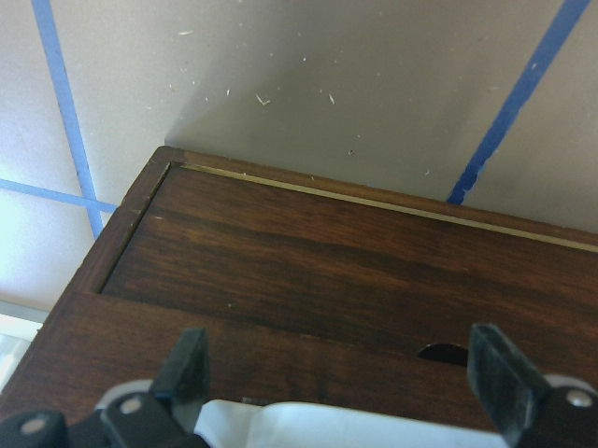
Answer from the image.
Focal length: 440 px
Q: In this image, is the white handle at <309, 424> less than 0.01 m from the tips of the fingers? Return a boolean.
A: false
